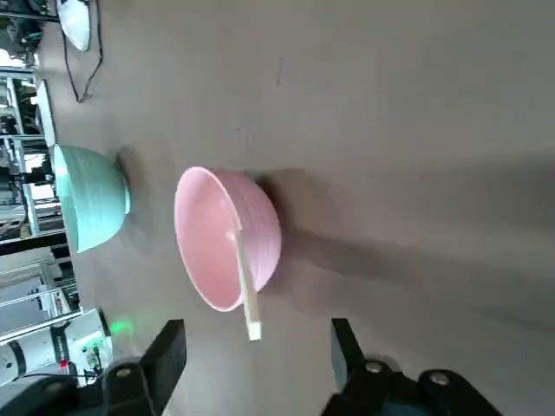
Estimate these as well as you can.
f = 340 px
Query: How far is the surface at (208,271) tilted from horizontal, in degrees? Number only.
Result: 65
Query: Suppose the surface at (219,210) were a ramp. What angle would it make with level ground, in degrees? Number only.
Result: 48
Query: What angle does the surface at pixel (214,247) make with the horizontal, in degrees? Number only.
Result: 61
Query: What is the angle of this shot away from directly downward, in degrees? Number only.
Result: 52
